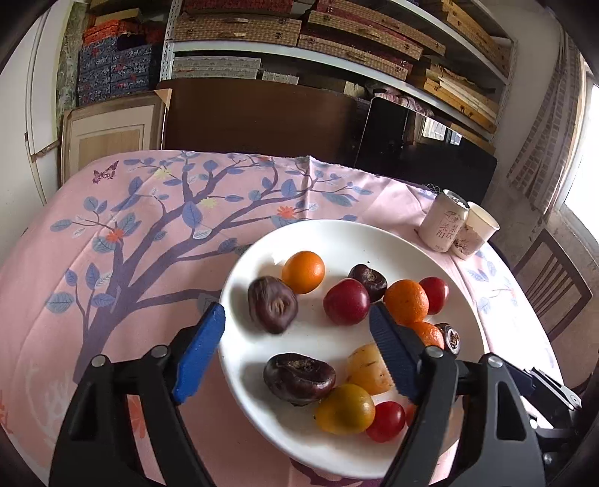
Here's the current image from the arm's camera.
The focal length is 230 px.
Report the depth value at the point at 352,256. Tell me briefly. The point at 352,256 lies at roughly 25.7cm from the camera.
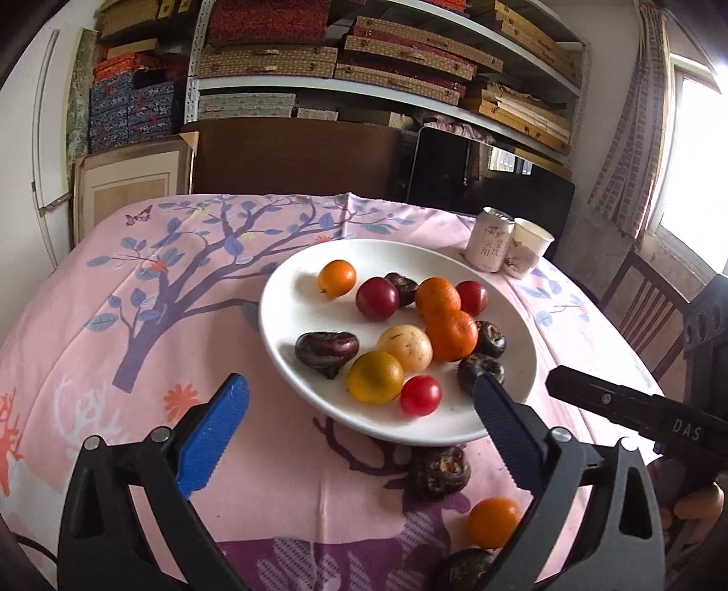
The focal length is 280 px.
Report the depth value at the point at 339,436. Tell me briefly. The point at 339,436 lies at roughly 17.2cm from the camera.
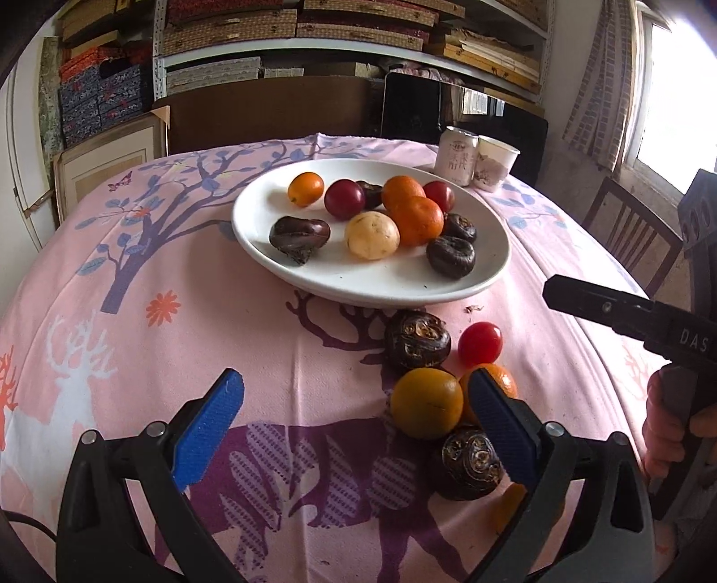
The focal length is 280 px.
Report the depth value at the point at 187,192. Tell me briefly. The point at 187,192 lies at roughly 30.2cm from the camera.
